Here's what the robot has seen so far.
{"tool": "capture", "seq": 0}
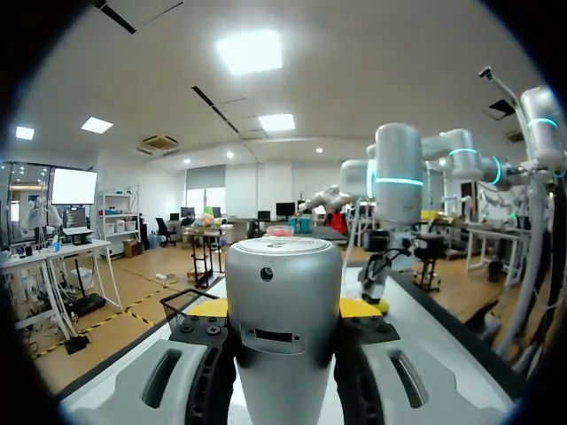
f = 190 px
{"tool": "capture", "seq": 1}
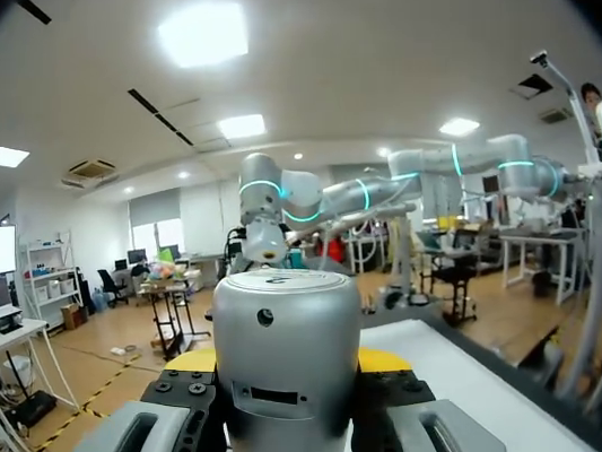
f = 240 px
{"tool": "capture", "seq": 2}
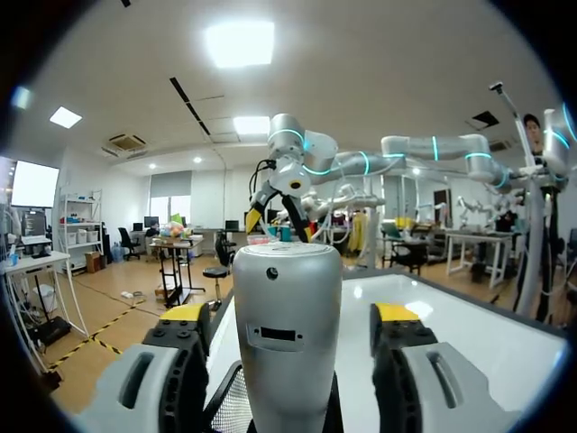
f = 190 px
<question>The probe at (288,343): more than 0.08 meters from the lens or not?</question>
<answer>Nope.</answer>
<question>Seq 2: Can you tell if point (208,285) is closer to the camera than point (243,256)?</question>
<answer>Nope.</answer>
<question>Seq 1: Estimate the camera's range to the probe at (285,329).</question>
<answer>Around 0.06 meters.</answer>
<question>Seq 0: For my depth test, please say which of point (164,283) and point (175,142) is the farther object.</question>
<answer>Point (175,142).</answer>
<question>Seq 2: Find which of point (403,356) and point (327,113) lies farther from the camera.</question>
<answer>I'd go with point (327,113).</answer>
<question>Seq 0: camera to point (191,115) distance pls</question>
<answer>I'd estimate 2.48 meters.</answer>
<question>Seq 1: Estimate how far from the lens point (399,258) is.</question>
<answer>About 2.25 meters.</answer>
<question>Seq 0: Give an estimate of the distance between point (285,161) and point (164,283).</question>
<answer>Estimated: 4.08 meters.</answer>
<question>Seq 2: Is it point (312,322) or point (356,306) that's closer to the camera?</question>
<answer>Point (312,322), by the look of it.</answer>
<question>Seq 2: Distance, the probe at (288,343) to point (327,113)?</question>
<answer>That's roughly 3.15 meters.</answer>
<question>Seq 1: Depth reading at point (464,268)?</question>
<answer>It's 2.09 meters away.</answer>
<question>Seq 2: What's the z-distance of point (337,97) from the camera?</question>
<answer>The camera is 2.17 meters from point (337,97).</answer>
